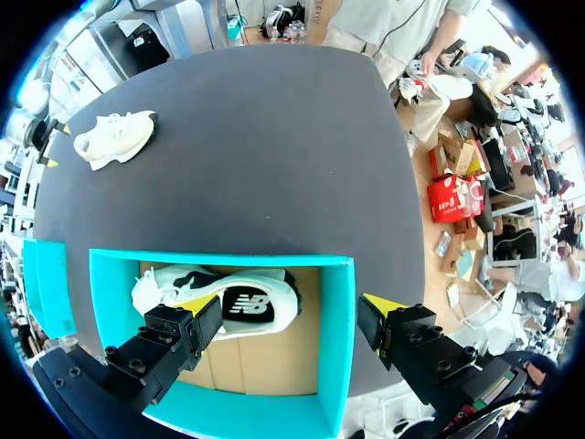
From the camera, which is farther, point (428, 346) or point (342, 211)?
point (342, 211)

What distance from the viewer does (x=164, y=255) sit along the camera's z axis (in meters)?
0.179

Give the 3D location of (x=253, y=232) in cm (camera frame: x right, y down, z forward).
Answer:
(-6.4, 1.5, 32.9)

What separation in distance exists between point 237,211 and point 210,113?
246mm

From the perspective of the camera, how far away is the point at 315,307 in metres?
0.313

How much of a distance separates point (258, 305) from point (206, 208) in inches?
7.64

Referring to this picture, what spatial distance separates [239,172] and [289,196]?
0.344 feet

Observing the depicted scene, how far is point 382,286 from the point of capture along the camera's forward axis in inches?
12.92

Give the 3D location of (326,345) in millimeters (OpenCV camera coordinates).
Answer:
(57, 193, 261)

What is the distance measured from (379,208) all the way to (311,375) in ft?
1.172

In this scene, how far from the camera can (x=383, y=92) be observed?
407 mm

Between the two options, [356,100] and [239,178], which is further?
[356,100]

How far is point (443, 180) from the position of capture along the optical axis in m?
1.000

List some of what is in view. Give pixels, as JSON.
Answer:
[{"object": "table sneaker", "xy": [114, 137]}]

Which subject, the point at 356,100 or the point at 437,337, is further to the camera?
the point at 356,100

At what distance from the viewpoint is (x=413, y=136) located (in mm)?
1123

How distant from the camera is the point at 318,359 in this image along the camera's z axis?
11.67 inches

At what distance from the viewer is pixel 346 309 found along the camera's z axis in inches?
7.38
